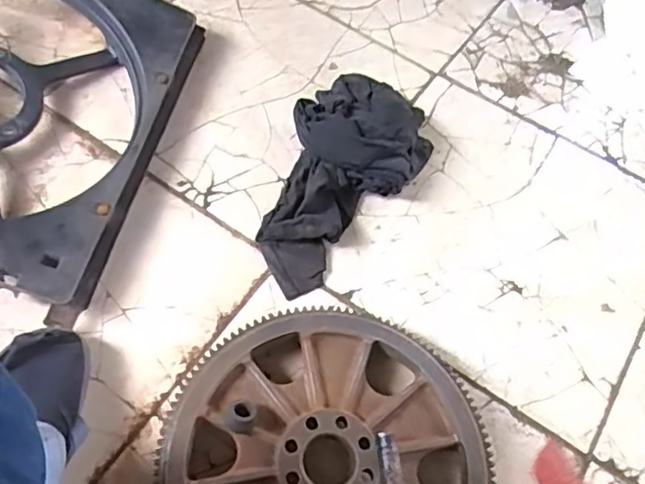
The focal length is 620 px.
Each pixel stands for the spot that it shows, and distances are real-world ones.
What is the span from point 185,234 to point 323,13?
0.448 metres

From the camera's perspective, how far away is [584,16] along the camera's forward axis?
1003 millimetres

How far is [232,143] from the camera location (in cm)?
82.7

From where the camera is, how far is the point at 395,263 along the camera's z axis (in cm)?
75.9

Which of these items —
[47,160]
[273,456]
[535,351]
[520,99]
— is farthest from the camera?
[520,99]

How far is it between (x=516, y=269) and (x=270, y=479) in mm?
391

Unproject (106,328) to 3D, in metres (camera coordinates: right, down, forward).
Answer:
(-0.238, 0.096, 0.681)

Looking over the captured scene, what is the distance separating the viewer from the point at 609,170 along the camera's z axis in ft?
2.783

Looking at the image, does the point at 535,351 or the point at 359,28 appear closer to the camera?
the point at 535,351

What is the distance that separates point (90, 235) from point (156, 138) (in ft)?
0.529

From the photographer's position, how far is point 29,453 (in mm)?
425

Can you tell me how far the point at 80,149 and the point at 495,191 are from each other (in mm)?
550

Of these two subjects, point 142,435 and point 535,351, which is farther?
point 535,351

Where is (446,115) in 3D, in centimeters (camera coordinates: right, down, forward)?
(17.9, -18.2, 89.0)

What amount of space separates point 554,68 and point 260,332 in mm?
627

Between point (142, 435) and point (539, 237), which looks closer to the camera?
point (142, 435)

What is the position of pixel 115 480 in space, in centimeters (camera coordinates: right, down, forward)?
(-20.3, 23.3, 60.5)

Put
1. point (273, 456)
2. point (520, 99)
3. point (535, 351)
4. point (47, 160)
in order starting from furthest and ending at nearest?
point (520, 99) > point (47, 160) > point (535, 351) > point (273, 456)

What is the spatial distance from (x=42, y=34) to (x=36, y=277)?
0.415 m

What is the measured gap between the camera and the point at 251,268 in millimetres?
741

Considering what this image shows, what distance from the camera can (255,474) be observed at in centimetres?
58.4

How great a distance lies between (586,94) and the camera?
0.919 meters

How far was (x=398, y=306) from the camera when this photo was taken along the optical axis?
28.80 inches
